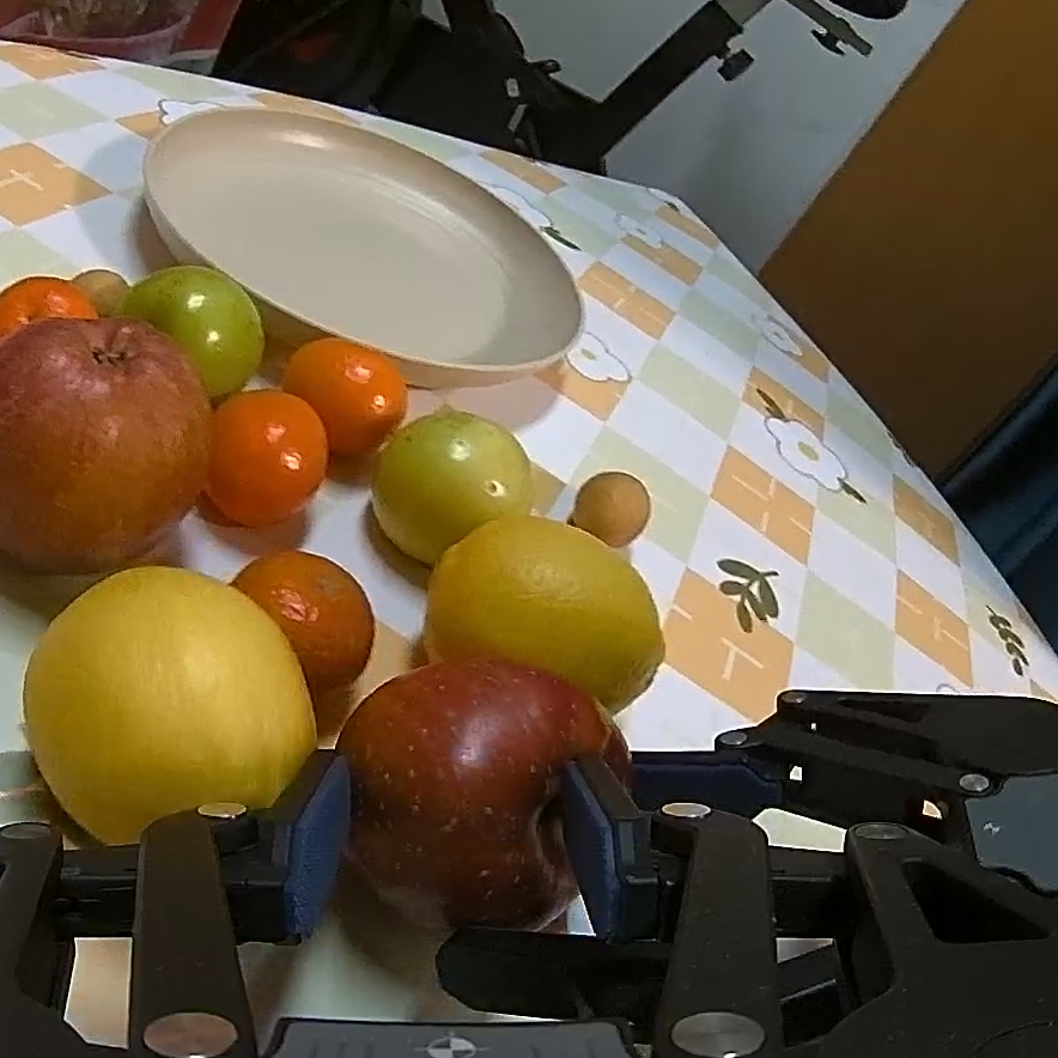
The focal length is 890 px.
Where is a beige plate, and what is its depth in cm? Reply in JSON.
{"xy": [354, 235], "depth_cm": 37.9}
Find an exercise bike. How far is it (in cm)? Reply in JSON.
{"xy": [335, 24], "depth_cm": 122.2}
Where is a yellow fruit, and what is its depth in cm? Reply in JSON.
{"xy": [169, 694], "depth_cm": 14.5}
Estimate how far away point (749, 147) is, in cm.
132.4
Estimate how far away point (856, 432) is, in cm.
51.8
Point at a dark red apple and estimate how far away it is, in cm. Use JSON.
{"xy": [455, 754], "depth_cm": 14.7}
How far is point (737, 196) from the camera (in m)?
1.379
